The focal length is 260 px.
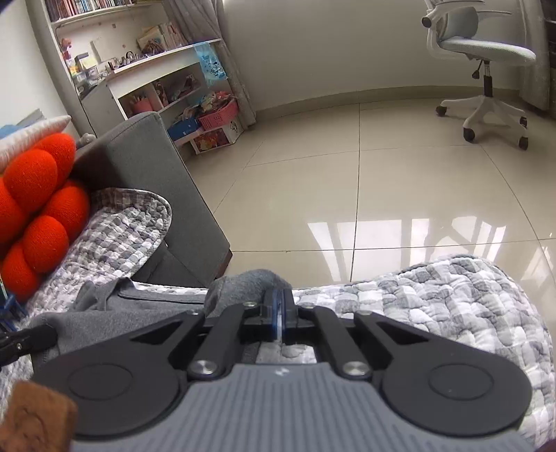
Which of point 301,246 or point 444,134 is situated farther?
point 444,134

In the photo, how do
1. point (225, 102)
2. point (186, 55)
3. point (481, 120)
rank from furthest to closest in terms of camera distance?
point (225, 102), point (186, 55), point (481, 120)

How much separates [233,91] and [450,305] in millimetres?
1857

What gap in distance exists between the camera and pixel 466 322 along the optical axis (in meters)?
0.12

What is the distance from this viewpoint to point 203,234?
0.70 m

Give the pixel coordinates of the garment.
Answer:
[115,313]

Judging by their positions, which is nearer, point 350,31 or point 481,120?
point 481,120

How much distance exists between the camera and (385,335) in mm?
70

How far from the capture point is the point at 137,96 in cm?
120.4

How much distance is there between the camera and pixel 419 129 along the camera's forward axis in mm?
1096

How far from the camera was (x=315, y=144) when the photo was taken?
1283 mm

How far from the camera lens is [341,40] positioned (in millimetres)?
1300

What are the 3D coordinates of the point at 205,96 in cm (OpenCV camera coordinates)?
(-49.8, -90.9, 154.1)

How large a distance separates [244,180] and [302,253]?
0.60 m

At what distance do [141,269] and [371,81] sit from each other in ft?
5.62

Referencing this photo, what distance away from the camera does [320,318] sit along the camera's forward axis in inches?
3.39

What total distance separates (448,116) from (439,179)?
2.138 ft

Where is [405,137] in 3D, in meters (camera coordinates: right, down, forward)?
(0.602, -0.443, 1.075)
